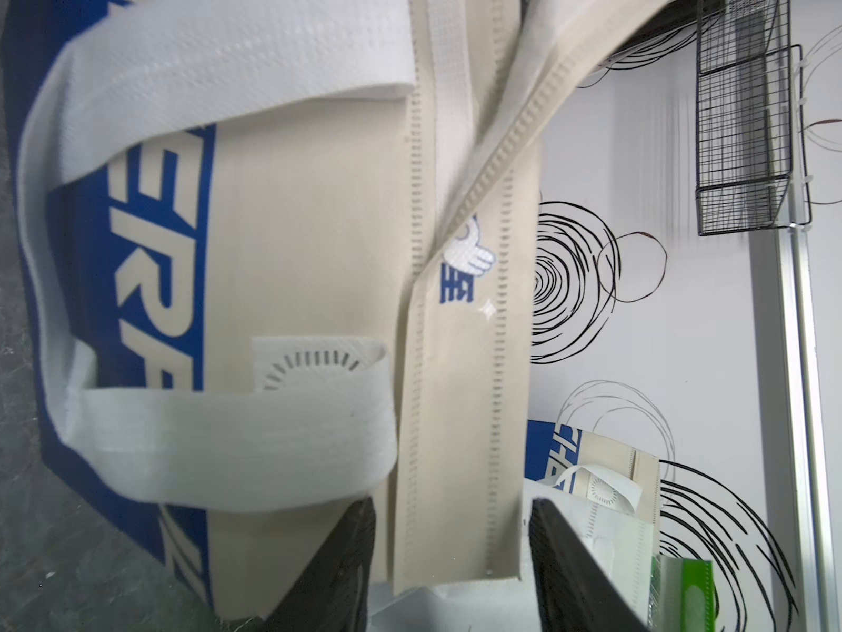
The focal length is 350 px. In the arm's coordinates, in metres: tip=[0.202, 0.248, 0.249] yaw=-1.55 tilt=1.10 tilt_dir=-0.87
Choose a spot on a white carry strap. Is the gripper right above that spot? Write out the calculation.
White carry strap: pixel (174, 67)
Where the gripper would land: (444, 513)
Error right in the image ≈ -0.059 m
Error up in the image ≈ 0.101 m
Image right, in the arm's axes = (cos(yaw), sin(yaw)) = (cos(-1.55), sin(-1.55)) = (0.021, -1.000)
Image up, in the arm's axes = (-sin(yaw), cos(yaw)) = (1.000, 0.021)
Move = error right · image right + error up · image up = -0.059 · (0.021, -1.000) + 0.101 · (1.000, 0.021) = (0.100, 0.061) m
Target = tip + move = (0.202, 0.248) + (0.100, 0.061) = (0.302, 0.309) m
Distance to move = √(0.100² + 0.061²) = 0.117 m
Lined up (within 0.02 m)? 0.117 ≥ 0.02, so no
